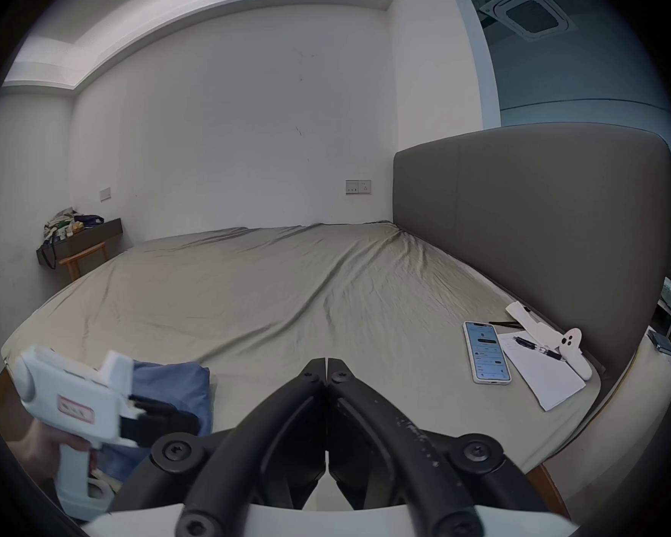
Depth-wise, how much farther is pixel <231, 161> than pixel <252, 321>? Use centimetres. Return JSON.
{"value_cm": 77.8}
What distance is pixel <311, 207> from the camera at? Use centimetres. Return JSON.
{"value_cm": 142.5}
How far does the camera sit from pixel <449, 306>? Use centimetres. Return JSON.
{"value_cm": 49.5}
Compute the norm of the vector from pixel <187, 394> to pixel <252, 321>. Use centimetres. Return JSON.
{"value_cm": 22.9}
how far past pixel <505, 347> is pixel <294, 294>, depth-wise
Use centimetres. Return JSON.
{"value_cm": 24.5}
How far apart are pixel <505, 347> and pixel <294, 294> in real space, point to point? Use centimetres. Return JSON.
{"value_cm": 52.1}
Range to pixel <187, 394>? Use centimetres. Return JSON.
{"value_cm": 24.3}
